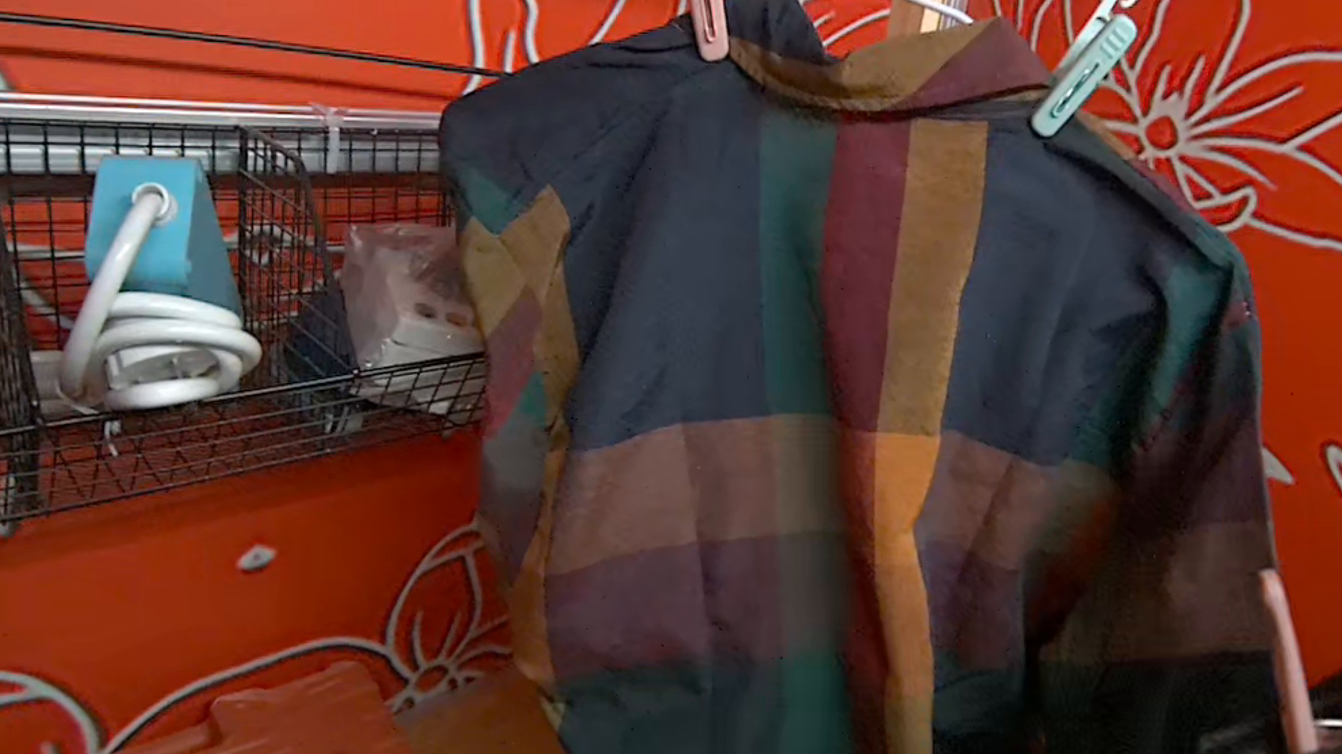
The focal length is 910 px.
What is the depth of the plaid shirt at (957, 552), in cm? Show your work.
Actual span ≈ 33.7 cm
Edge pixels: (511, 604), (1267, 517)
Span in pixels = √((1267 − 511)² + (604 − 517)²) = 761 px
Depth = focal length × actual span / span in pixels = 910 × 33.7 / 761 = 40.3 cm
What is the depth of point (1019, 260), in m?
0.417
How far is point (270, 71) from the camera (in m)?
0.493
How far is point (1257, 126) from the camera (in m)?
0.718
